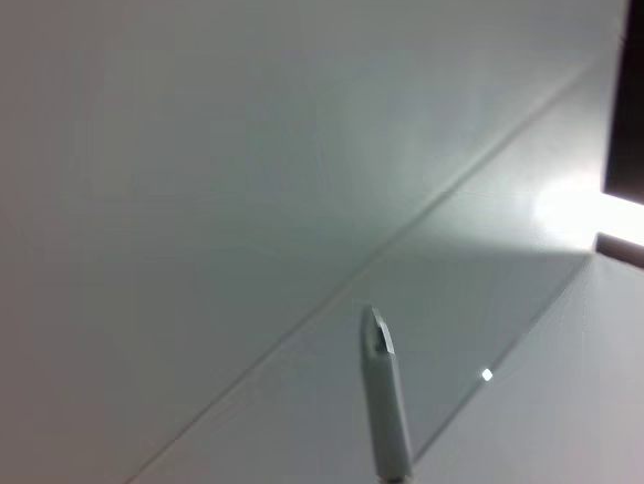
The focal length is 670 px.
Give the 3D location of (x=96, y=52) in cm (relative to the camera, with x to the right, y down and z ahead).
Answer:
(-13.1, -11.0, 39.4)

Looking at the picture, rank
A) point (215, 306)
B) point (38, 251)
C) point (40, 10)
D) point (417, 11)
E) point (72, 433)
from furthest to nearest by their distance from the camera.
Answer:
point (417, 11) > point (215, 306) > point (72, 433) > point (38, 251) > point (40, 10)

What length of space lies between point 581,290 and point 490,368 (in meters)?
0.267

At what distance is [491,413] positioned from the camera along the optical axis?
1020mm

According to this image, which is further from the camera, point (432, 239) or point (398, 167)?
point (432, 239)

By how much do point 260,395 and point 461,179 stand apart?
350mm

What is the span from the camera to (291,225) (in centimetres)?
58.2

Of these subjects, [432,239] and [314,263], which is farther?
[432,239]

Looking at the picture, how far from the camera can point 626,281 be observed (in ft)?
4.023

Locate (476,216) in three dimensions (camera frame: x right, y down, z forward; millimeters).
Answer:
(196, -32, 861)

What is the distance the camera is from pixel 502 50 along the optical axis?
0.759 m

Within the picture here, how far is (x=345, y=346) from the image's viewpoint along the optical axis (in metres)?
0.723

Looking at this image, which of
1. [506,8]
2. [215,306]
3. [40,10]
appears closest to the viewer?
[40,10]

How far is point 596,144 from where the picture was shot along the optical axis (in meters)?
1.098

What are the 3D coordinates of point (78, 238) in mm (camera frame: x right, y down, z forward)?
(-155, -2, 427)

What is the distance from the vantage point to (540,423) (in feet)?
3.258

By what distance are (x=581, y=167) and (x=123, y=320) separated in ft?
2.755

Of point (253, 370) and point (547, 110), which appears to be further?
point (547, 110)

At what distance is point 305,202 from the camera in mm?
585

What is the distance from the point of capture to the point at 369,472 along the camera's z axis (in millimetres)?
871

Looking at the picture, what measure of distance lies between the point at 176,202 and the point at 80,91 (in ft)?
0.355

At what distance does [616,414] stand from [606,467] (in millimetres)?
99

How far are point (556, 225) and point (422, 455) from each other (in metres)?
0.422
